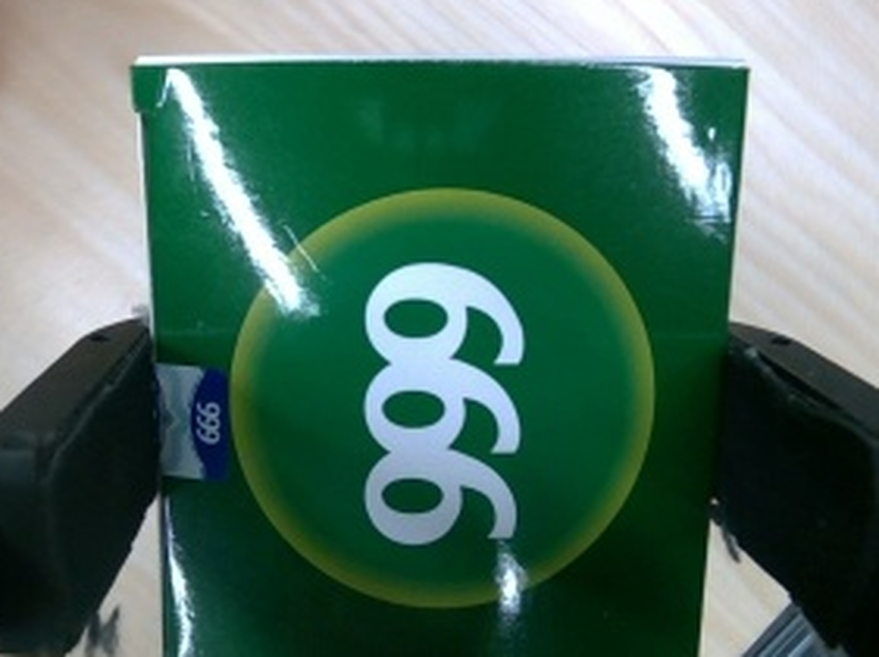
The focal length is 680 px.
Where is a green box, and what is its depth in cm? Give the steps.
Position in the image: (439, 242)
Endpoints: (217, 370), (717, 370)
Span in the image = 717 - 217 = 500 px
Actual span ~ 6.3 cm
Distance = focal length * actual span / span in the image = 680 * 6.3 / 500 = 8.6 cm
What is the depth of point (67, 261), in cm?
22.8
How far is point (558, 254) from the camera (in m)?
0.08
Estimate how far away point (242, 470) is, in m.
0.09
